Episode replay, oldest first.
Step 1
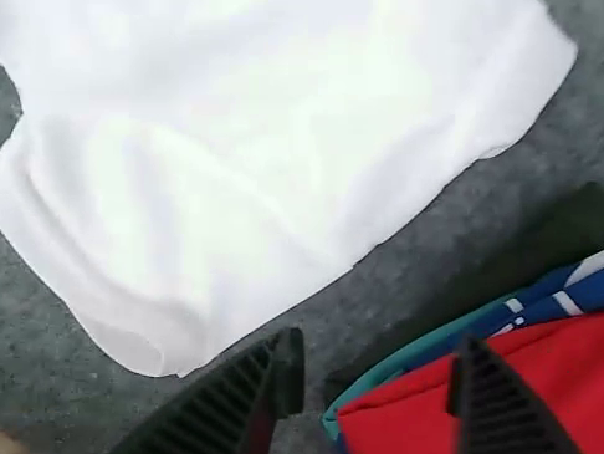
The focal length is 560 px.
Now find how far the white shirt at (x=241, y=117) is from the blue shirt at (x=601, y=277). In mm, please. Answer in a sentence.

They're about 160 mm apart.

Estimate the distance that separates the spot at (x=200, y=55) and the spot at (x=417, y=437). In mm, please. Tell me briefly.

Somewhere around 168 mm.

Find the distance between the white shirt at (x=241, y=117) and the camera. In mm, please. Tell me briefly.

230 mm or so.

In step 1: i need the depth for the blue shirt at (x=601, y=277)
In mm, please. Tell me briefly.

Roughly 220 mm.

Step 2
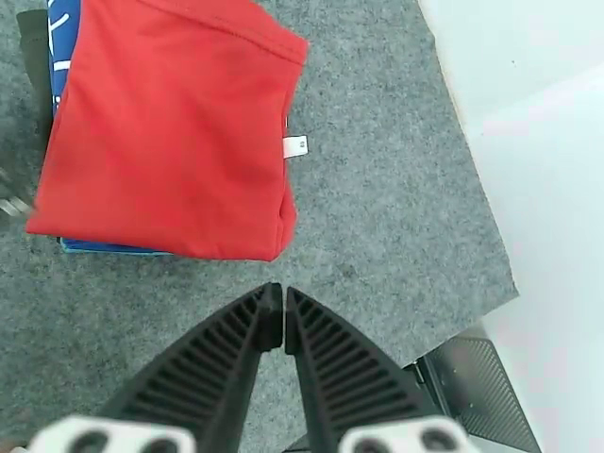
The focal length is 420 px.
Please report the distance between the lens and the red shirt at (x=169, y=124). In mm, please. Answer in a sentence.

The camera is 260 mm from the red shirt at (x=169, y=124).

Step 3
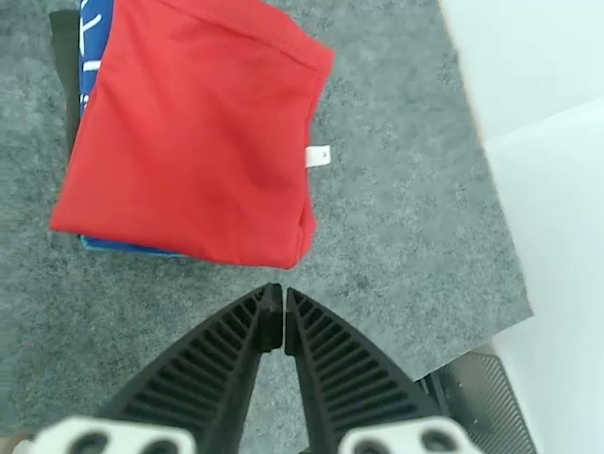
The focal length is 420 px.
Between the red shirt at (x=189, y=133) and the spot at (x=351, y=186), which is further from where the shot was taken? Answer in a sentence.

It's the spot at (x=351, y=186).

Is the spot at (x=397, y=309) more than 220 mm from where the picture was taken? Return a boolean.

true

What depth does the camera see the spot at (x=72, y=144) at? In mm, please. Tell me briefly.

288 mm from the camera.

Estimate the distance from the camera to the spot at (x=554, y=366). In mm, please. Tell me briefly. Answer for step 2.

744 mm from the camera.

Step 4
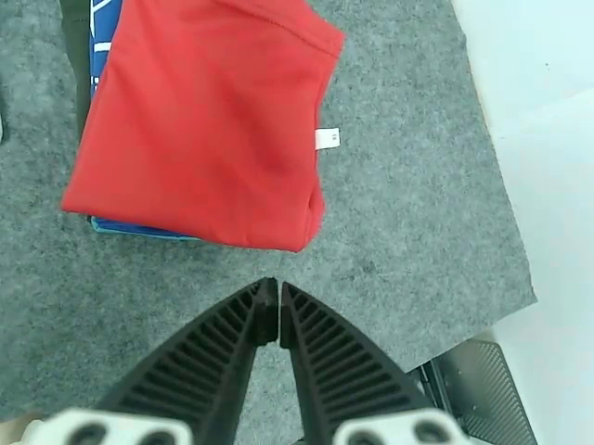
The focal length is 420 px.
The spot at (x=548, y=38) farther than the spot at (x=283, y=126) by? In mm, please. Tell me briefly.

Around 132 mm deeper.

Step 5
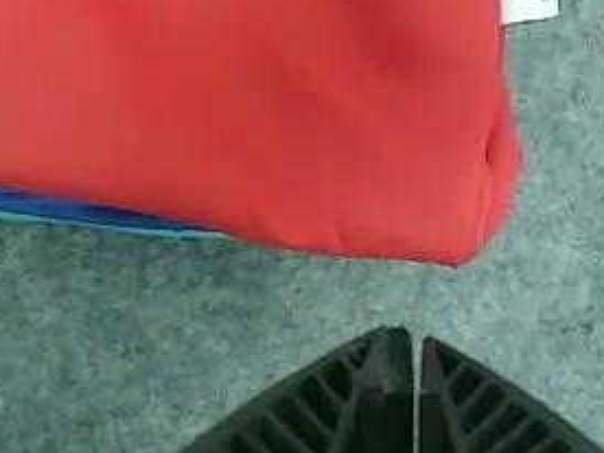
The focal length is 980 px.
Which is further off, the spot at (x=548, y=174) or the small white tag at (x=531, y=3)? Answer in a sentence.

The farther one is the spot at (x=548, y=174).

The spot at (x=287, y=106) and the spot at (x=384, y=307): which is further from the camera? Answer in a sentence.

That would be the spot at (x=384, y=307).

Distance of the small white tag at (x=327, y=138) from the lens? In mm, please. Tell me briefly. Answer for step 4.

274 mm from the camera.

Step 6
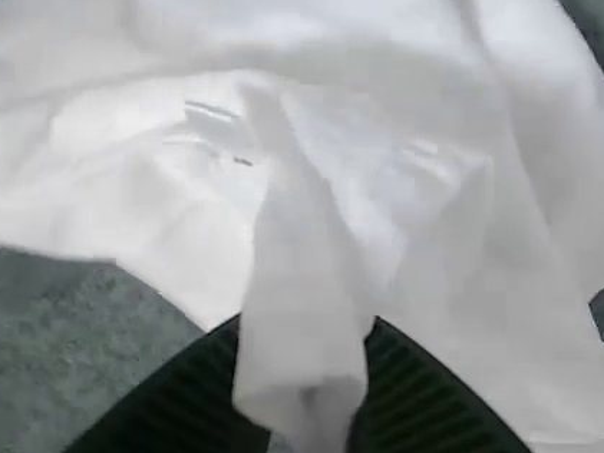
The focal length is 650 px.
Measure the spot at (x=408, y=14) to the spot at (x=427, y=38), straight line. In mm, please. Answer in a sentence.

I get 7 mm.

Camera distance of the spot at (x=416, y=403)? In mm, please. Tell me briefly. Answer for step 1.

207 mm from the camera.

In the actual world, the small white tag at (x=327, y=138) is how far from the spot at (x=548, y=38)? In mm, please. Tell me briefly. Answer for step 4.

roughly 278 mm

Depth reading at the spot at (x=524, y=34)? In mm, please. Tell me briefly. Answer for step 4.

416 mm, roughly.

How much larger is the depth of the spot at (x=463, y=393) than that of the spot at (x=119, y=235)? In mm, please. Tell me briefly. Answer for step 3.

Close to 882 mm.

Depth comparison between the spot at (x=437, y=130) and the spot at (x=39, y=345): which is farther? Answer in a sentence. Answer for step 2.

The spot at (x=437, y=130) lies farther out.

